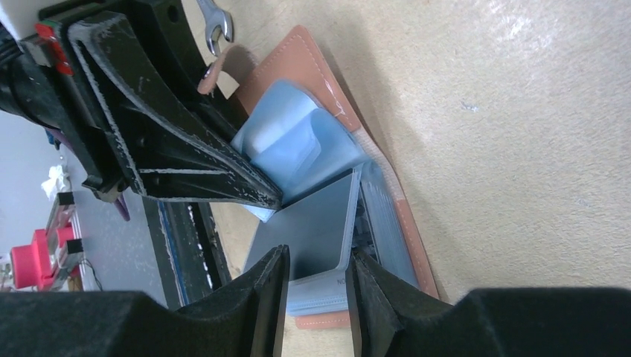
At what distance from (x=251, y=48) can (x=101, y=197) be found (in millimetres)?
144

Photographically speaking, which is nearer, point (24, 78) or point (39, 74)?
point (39, 74)

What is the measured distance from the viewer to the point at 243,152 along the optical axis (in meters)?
0.18

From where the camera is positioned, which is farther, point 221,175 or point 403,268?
point 221,175

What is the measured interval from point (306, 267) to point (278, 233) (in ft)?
0.14

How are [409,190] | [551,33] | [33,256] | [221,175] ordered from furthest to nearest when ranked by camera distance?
[33,256] → [221,175] → [409,190] → [551,33]

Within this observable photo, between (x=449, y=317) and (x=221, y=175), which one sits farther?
(x=221, y=175)

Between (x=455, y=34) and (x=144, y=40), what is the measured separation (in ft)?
0.47

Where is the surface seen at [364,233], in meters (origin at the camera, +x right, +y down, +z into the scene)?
(0.020, 0.024, 0.153)

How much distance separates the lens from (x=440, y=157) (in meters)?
0.15

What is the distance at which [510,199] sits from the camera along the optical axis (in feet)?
0.43

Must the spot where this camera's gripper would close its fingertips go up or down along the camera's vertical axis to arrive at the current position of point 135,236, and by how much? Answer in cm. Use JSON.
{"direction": "down", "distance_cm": 4.6}

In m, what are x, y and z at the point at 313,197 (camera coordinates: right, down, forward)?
(-0.004, 0.008, 0.170)

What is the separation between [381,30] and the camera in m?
0.17

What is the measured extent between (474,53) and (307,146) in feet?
0.27

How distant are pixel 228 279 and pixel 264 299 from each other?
21.9 centimetres

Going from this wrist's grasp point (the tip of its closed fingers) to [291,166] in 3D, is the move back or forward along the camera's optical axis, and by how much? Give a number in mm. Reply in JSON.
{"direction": "forward", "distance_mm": 22}

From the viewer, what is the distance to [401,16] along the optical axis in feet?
0.51

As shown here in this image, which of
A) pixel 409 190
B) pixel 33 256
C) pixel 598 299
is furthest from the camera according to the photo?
pixel 33 256

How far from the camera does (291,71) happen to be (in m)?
0.17

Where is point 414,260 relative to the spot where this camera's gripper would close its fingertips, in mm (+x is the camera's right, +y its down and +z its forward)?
(48, 12, 10)

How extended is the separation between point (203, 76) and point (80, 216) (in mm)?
675

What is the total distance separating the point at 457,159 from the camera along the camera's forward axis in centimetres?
14.4

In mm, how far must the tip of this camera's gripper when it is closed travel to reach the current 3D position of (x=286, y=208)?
47

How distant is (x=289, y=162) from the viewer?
16.8cm

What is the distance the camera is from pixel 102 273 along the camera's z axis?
22.94 inches

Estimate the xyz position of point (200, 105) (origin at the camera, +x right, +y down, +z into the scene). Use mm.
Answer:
(-65, -42, 172)
